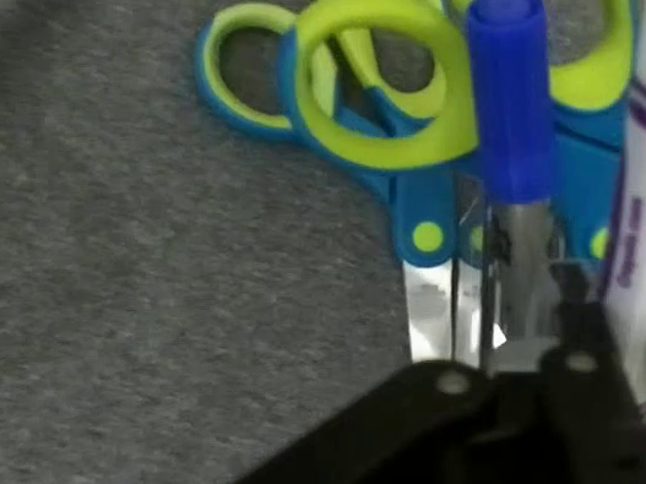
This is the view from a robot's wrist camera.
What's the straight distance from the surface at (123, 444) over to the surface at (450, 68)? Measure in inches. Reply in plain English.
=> Straight line: 6.4 inches.
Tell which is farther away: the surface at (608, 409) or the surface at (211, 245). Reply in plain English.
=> The surface at (211, 245).
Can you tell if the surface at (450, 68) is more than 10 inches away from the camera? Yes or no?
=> No
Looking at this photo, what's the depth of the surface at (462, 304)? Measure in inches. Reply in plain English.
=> It's roughly 11.3 inches from the lens.
